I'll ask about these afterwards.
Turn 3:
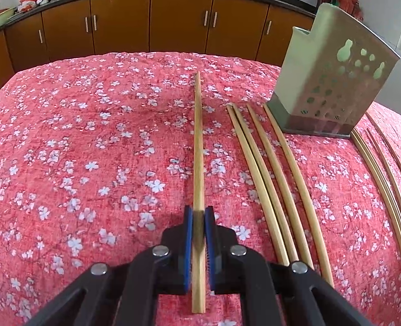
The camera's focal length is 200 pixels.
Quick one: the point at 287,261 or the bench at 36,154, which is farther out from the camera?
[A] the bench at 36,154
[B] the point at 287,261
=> A
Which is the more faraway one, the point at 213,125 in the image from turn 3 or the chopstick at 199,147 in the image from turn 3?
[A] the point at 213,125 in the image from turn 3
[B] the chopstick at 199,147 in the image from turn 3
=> A
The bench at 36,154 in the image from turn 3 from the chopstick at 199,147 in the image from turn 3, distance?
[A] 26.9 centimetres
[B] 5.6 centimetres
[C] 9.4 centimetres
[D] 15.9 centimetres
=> D
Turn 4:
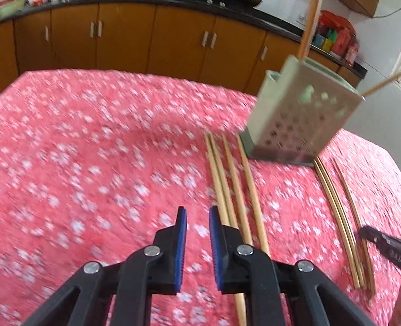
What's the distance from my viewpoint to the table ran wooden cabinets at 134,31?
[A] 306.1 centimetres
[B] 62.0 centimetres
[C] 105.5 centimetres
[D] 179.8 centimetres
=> C
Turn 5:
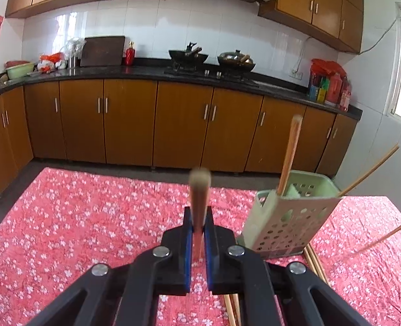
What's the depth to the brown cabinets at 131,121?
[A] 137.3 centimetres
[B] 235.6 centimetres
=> A
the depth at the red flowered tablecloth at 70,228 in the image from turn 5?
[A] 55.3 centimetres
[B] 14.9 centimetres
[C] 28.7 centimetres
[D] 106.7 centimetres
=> C
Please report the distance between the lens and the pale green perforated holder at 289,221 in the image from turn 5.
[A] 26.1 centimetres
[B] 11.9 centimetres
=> A
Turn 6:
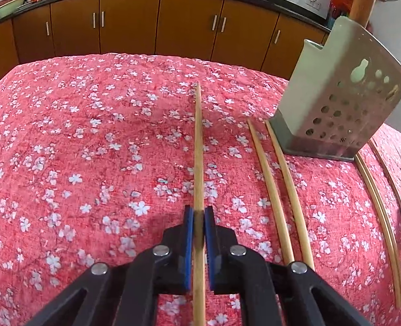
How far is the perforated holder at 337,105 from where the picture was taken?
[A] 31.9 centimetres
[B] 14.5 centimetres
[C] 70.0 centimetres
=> B
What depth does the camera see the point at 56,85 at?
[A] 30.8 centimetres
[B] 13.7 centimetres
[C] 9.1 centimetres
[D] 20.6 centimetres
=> D
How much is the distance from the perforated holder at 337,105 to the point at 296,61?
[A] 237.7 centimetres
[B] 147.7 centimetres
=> B
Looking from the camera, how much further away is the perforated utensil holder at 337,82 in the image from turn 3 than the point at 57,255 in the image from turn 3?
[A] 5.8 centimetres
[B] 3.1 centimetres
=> A
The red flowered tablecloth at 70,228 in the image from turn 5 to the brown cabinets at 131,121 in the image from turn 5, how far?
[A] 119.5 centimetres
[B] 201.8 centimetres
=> A
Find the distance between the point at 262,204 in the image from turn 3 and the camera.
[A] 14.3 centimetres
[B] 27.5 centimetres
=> A
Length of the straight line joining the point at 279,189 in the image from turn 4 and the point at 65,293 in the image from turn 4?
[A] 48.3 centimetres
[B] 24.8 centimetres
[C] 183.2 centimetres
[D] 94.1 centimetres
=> B
